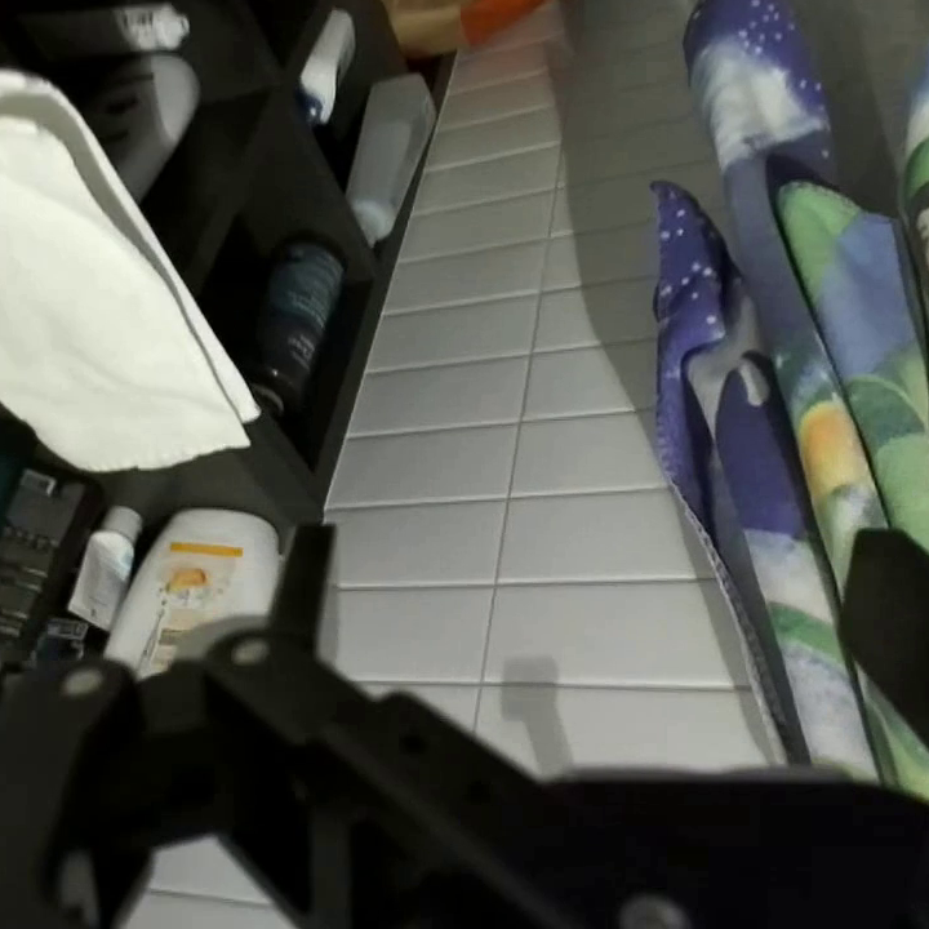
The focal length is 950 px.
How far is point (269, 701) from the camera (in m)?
0.106
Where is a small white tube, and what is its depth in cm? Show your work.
Pixel: (103, 576)
Opposite edges: (89, 622), (124, 509)
Size in the image = √((124 − 89)² + (622 − 509)²) = 118 px
True size ≈ 8.8 cm
Distance = focal length × true size / size in the image = 950 × 8.8 / 118 = 70.8 cm
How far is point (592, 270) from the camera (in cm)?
83.2
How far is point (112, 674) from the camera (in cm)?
11.0
